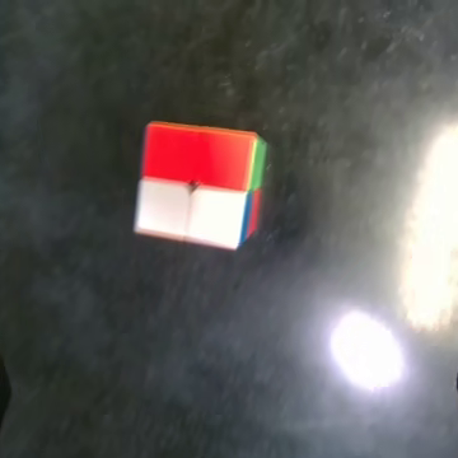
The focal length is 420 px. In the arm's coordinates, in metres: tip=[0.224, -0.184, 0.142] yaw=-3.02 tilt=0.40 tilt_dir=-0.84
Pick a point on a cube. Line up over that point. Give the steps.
Cube: at (199, 185)
Where the gripper would land: (269, 248)
Gap right in the picture ≈ -0.029 m
Gap up in the picture ≈ 0.036 m
Picture right, in the arm's axes = (cos(yaw), sin(yaw)) = (cos(-3.02), sin(-3.02)) = (-0.993, -0.121)
Picture up, in the arm's axes = (-sin(yaw), cos(yaw)) = (0.121, -0.993)
Move = gap right · picture right + gap up · picture up = -0.029 · (-0.993, -0.121) + 0.036 · (0.121, -0.993) = (0.033, -0.032) m
Goal = tip + move = (0.224, -0.184) + (0.033, -0.032) = (0.257, -0.216) m
Length of the move = √(0.033² + (-0.032)²) = 0.046 m
Lined up already (within 0.02 m)? 0.046 ≥ 0.02, so no
